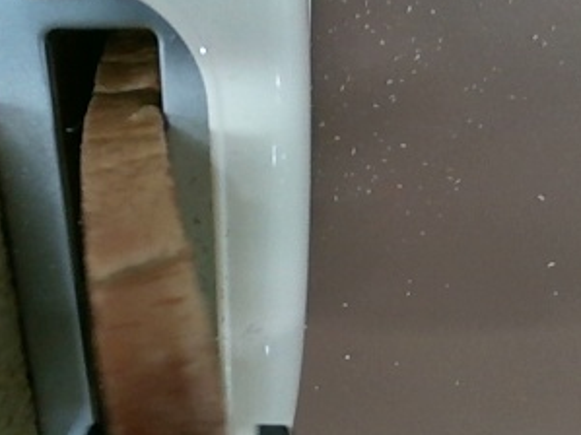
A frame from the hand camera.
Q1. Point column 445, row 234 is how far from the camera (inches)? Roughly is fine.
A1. 14 inches, roughly.

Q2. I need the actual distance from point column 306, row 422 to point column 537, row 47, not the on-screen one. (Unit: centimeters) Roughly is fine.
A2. Estimated: 22 centimeters.

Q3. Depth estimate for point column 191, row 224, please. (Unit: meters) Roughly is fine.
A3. Point column 191, row 224 sits about 0.18 meters away.

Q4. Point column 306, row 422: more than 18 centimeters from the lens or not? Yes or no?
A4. Yes

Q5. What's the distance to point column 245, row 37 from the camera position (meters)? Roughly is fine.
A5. The camera is 0.16 meters from point column 245, row 37.

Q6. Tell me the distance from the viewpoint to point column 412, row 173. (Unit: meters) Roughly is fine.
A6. The camera is 0.35 meters from point column 412, row 173.

